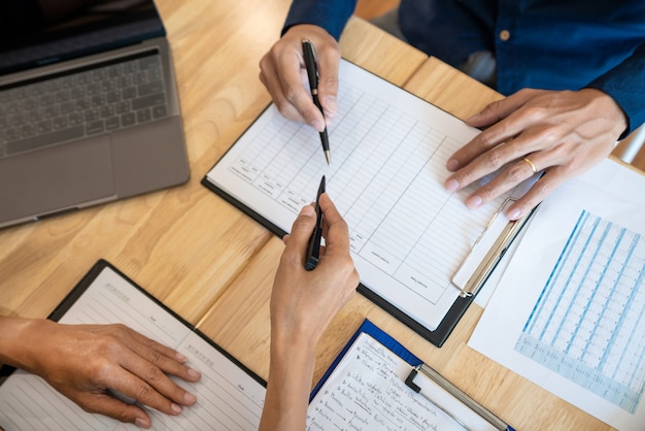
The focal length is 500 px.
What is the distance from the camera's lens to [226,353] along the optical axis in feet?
2.34

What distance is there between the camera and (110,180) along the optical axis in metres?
0.84

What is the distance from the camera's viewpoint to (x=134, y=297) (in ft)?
2.50

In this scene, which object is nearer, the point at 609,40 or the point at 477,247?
the point at 477,247

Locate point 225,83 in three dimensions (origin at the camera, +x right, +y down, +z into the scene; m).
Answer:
(-0.18, -0.24, 0.92)

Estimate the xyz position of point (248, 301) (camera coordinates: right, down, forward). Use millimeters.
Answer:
(-109, 127, 741)

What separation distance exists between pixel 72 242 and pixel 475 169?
0.64m

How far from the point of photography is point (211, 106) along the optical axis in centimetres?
90

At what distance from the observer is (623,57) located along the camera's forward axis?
0.95m

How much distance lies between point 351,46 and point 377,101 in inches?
5.5

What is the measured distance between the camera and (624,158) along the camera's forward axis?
1.06 metres

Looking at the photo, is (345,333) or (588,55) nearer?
(345,333)

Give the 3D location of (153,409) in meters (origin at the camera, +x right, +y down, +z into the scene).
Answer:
(-0.23, 0.27, 0.69)

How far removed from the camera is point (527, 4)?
0.93 meters

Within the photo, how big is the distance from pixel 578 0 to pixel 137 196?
2.79 ft

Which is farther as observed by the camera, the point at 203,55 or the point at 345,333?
the point at 203,55

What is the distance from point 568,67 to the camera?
971 mm

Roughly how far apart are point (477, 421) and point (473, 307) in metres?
0.15

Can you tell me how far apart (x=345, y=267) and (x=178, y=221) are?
1.09 ft

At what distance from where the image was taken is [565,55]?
967 millimetres

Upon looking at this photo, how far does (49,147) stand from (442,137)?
0.67 meters
